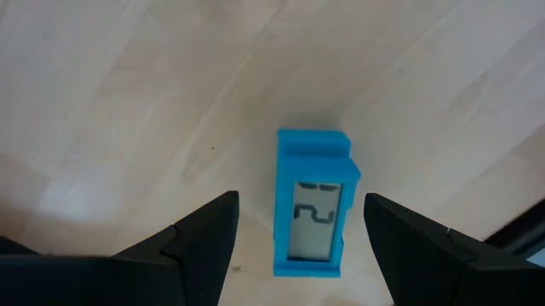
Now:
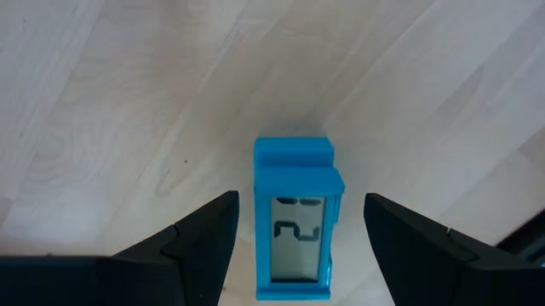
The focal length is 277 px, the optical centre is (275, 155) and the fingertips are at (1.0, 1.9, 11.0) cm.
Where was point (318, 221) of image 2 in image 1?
[333, 205]
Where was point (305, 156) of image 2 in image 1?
[324, 146]
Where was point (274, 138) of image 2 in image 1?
[295, 130]
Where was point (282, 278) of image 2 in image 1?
[298, 256]
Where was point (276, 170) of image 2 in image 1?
[297, 158]
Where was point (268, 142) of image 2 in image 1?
[290, 133]
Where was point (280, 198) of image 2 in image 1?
[302, 183]
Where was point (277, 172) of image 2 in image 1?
[298, 159]
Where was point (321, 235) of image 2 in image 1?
[336, 218]
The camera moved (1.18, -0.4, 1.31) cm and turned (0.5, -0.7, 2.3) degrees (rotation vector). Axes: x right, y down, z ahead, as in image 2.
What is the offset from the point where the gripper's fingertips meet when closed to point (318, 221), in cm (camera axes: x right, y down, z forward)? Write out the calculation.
Match in image 1: (333, 205)
Lens distortion: small
Without the rotation = (333, 205) rotated by (-0.5, 0.7, -2.3) degrees = (339, 205)
Disparity in x = 339 - 318 = 21 px
Pixels from centre = 339 - 275 = 64 px
Depth = (focal length * move right - pixels from centre * move ahead) / disparity = (277 * 1.18 - 64 * 1.31) / 21 = (326.86 - 83.84) / 21 = 243.02 / 21 = 11.6 cm
Right of the camera = (x - centre x) * depth / focal length = (318 - 275) * 11.6 / 277 = 1.8 cm
Down from the camera = (y - centre y) * depth / focal length = (221 - 155) * 11.6 / 277 = 2.8 cm
Offset = (right, down, depth) - fingertips = (1.8, 2.8, 11.6) - (1.0, 1.9, 11.0) = (0.8, 0.9, 0.6) cm
Would closing now pinch that exact spot? maybe
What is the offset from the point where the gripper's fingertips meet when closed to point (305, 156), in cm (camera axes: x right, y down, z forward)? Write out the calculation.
Match in image 1: (324, 146)
Lens distortion: small
Without the rotation = (324, 146) rotated by (-0.5, 0.7, -2.3) degrees = (327, 146)
Disparity in x = 327 - 305 = 22 px
Pixels from centre = 327 - 275 = 52 px
Depth = (focal length * move right - pixels from centre * move ahead) / disparity = (277 * 1.18 - 52 * 1.31) / 22 = (326.86 - 68.12) / 22 = 258.74 / 22 = 11.8 cm
Right of the camera = (x - centre x) * depth / focal length = (305 - 275) * 11.8 / 277 = 1.3 cm
Down from the camera = (y - centre y) * depth / focal length = (156 - 155) * 11.8 / 277 = 0.0 cm
Offset = (right, down, depth) - fingertips = (1.3, 0.0, 11.8) - (1.0, 1.9, 11.0) = (0.3, -1.9, 0.8) cm
Would closing now pinch that exact spot? maybe
